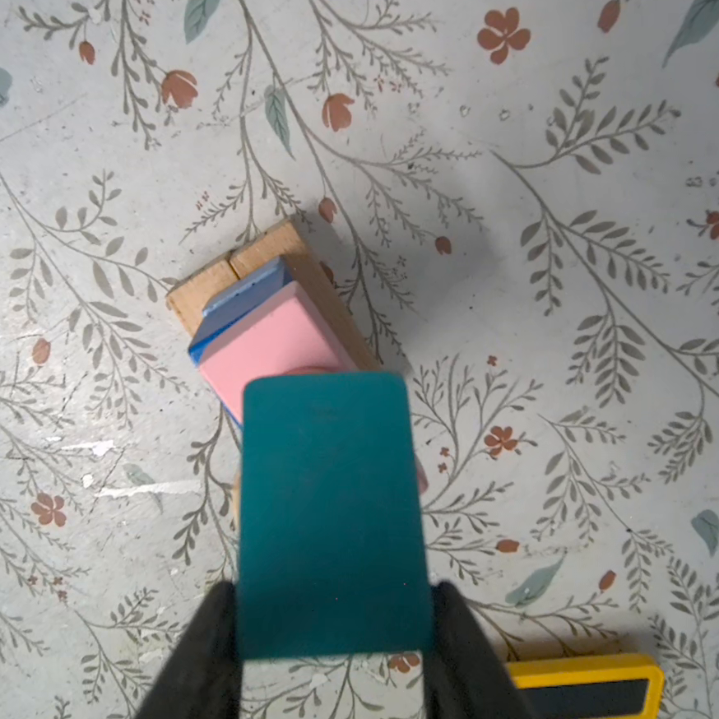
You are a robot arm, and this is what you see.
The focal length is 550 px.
If both were identical tools, which would look smaller to this wrist camera, the teal block at (334, 573) or the yellow calculator? Return JSON. -> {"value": "the yellow calculator"}
If this picture were rotated 90 degrees clockwise, which of the pink block at (279, 340) or the yellow calculator would be further left? Return JSON. -> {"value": "the yellow calculator"}
Someone behind the camera is looking at the pink block at (279, 340). Which way should they turn their head to see the yellow calculator, left or right? Return JSON. -> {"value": "right"}
If the yellow calculator were moved to the other side of the pink block at (279, 340), which way would it travel in the picture, right or left? Return JSON. -> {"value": "left"}
Raising the minimum range of a depth filter until one of the pink block at (279, 340) or the yellow calculator is dropped, which goes first? Return JSON. -> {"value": "the pink block"}
If this were one lens of a stereo pair, which would show the larger disparity between left and right images: the pink block at (279, 340) or the teal block at (334, 573)? Return JSON. -> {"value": "the teal block"}
